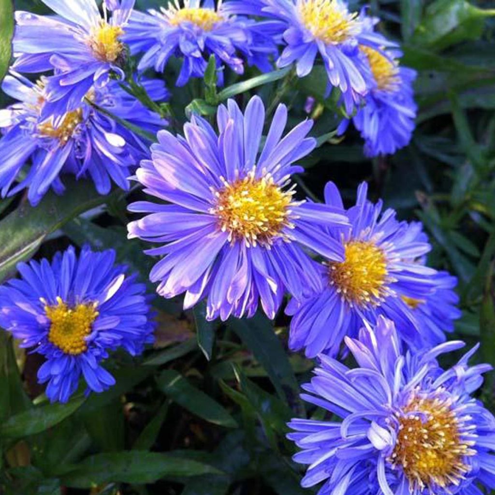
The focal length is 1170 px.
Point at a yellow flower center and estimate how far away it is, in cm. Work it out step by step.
Location: (432, 444)
Edge pixels: (426, 399), (433, 491)
Span in the image = sqrt((433 - 426)**2 + (491 - 399)**2) = 92 px
Real span ~ 1.6 cm
Depth = focal length * real span / span in the image = 1170 * 1.6 / 92 = 20.3 cm
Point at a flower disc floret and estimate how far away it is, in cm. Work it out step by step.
Location: (253, 209)
Edge pixels: (214, 204), (289, 214)
Span in the image = sqrt((289 - 214)**2 + (214 - 204)**2) = 76 px
Real span ~ 1.3 cm
Depth = focal length * real span / span in the image = 1170 * 1.3 / 76 = 20.0 cm
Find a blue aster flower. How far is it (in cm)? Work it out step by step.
Location: (233, 213)
Edge pixels: (220, 106), (251, 314)
Span in the image = sqrt((251 - 220)**2 + (314 - 106)**2) = 210 px
Real span ~ 3.5 cm
Depth = focal length * real span / span in the image = 1170 * 3.5 / 210 = 19.5 cm
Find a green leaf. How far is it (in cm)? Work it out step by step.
Location: (130, 468)
Edge pixels: (59, 473), (220, 471)
Span in the image = sqrt((220 - 59)**2 + (473 - 471)**2) = 161 px
Real span ~ 3.0 cm
Depth = focal length * real span / span in the image = 1170 * 3.0 / 161 = 21.8 cm
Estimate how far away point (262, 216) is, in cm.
19.7
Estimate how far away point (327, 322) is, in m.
0.21
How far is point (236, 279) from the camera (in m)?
0.19
